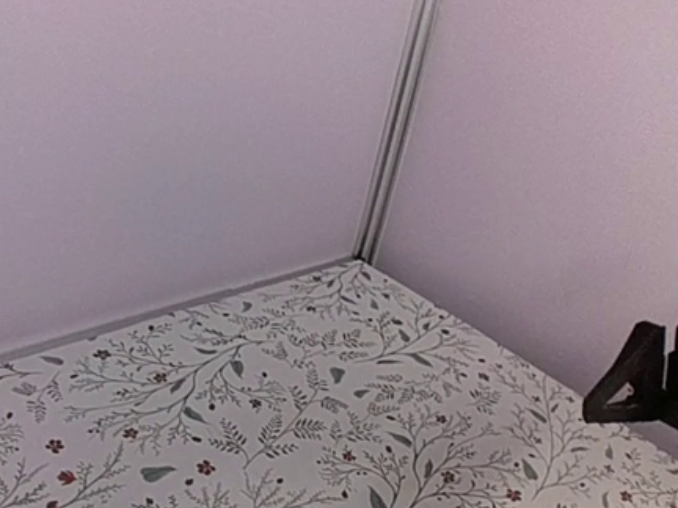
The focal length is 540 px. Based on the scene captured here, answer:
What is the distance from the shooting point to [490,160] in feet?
2.605

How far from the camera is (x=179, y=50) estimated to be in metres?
0.541

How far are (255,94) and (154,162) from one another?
15.7cm

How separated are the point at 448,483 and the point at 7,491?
413 mm

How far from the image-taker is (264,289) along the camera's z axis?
0.757 meters

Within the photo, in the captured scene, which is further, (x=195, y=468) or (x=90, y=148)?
(x=90, y=148)

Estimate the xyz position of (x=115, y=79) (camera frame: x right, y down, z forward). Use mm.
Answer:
(-226, -184, 499)

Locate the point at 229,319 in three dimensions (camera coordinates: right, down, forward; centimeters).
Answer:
(-13.9, 8.3, 67.0)

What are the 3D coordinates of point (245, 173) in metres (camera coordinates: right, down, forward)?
(-0.122, -0.108, 0.696)

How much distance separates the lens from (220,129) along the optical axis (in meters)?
0.633

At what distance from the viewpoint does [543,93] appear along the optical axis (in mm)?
717

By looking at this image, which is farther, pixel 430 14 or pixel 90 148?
pixel 430 14

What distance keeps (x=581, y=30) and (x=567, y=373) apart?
0.503m

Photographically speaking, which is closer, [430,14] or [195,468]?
[195,468]

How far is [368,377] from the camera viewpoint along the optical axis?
62.8cm

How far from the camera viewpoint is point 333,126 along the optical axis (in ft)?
2.577

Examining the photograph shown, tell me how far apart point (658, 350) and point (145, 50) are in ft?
1.746

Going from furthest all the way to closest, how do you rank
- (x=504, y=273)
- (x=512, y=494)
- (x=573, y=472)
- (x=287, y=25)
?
1. (x=504, y=273)
2. (x=287, y=25)
3. (x=573, y=472)
4. (x=512, y=494)

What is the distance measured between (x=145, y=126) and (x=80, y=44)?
12.3 cm

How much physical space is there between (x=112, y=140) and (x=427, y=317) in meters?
0.507

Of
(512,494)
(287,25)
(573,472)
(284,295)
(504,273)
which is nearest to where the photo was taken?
(512,494)

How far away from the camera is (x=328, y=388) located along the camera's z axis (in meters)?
0.592

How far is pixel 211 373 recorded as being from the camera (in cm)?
56.3
